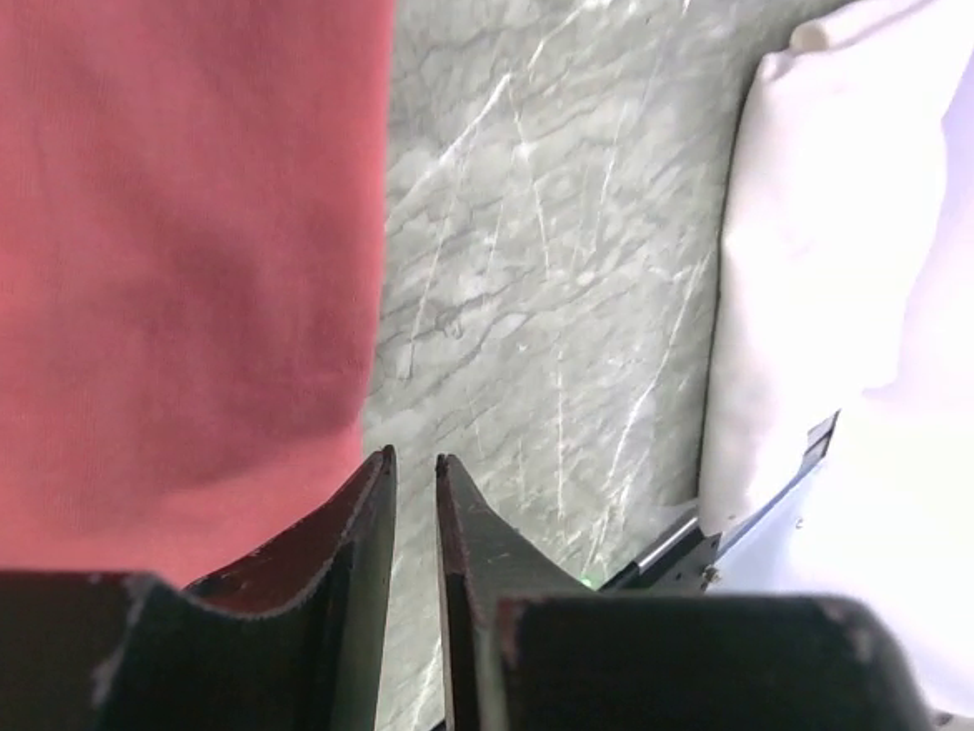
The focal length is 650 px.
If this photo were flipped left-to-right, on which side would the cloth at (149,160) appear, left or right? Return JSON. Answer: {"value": "right"}
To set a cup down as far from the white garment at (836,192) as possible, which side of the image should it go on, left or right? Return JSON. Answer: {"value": "left"}
